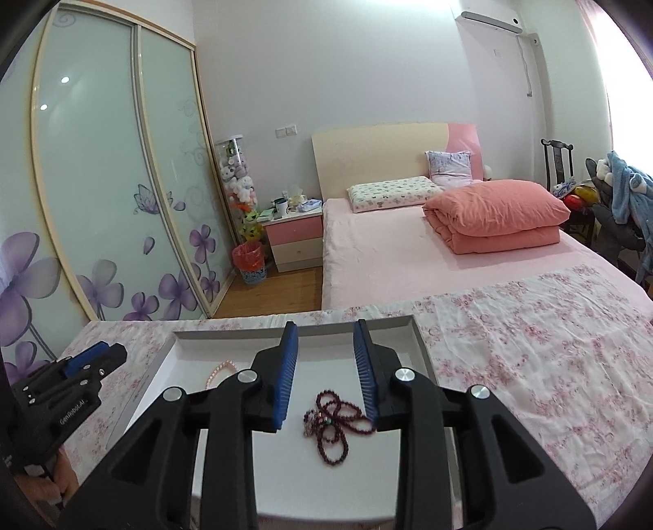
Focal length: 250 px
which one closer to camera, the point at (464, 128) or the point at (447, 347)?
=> the point at (447, 347)
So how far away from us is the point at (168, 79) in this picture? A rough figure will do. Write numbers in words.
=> one hundred nineteen centimetres
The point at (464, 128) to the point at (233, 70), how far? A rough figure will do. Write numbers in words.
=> two hundred eight centimetres
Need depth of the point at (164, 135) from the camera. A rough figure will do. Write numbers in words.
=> one hundred twenty-five centimetres
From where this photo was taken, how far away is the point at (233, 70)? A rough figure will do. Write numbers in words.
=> one hundred fifty-nine centimetres
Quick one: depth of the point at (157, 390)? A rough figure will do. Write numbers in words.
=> twenty-four centimetres
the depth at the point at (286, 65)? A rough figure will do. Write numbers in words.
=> one hundred sixty centimetres
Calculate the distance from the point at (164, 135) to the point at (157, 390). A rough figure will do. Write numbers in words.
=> one hundred sixty-seven centimetres
